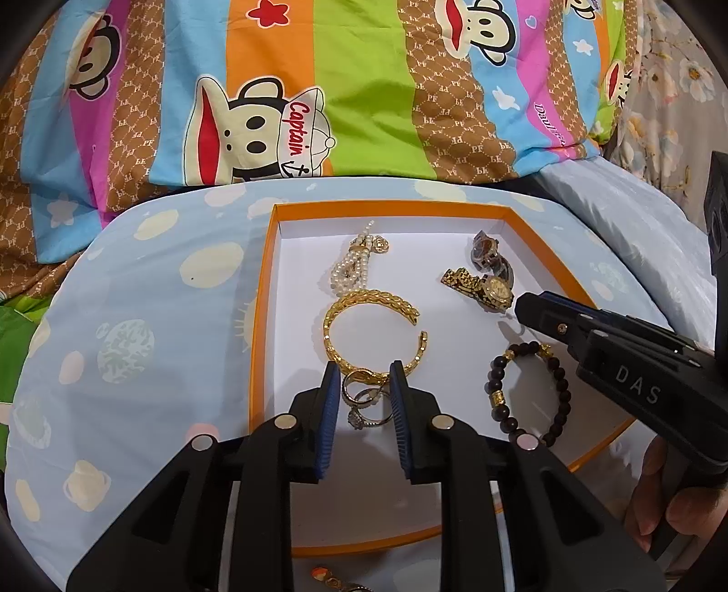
Question: Tell me the distance from the viewpoint to the surface at (437, 108). (in centimeters)
Answer: 35.8

Question: Estimate the true distance between the surface at (430, 138) and the surface at (196, 108). (in centimeters)
Answer: 34.3

Question: Tell me the distance between the surface at (334, 128) and the surface at (437, 108). (in centimeters)
Answer: 16.8

Question: Give me the depth of the surface at (482, 149). (in centimeters)
Answer: 35.0

Question: Looking at this photo, what's the depth of the surface at (334, 128) in centimeters?
Answer: 35.0

Question: Find the distance between the surface at (196, 108) and the camera. (in centimeters)
Answer: 27.1

Question: depth from camera for the surface at (430, 138)
(in centimeters)
Answer: 36.2

Question: How far off is the surface at (445, 124) from whoever took this picture in centimeters?
Answer: 37.2

